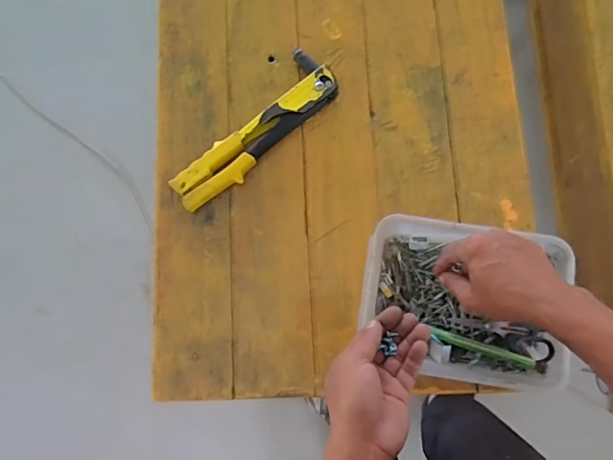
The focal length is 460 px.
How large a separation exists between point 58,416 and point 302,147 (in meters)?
1.647

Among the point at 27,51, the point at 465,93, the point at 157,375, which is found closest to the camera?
the point at 157,375

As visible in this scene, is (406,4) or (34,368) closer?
(406,4)

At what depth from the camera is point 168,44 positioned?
626mm

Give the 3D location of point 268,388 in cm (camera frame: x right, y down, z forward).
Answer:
(-4.5, 18.7, 54.4)

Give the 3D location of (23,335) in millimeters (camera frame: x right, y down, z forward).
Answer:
(-967, 359, 1573)

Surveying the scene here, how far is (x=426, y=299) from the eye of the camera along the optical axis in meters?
0.549

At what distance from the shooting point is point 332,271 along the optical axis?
1.874ft

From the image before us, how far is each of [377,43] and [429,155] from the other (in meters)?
0.169

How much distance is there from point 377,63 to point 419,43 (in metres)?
0.063

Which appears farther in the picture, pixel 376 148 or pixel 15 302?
pixel 15 302

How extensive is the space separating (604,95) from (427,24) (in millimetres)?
244

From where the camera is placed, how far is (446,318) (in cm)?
53.1

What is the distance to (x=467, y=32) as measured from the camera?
0.617 metres

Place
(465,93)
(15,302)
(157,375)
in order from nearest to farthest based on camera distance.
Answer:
(157,375) < (465,93) < (15,302)

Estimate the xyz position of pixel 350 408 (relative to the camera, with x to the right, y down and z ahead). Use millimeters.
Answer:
(38, 152, 392)

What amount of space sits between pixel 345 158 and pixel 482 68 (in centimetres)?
21.9

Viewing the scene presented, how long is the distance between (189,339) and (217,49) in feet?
1.257

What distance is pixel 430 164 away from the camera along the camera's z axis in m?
0.594

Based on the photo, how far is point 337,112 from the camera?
1.988 ft

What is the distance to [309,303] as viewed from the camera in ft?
1.844

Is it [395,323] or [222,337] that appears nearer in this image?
[395,323]

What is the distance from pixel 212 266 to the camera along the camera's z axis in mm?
575
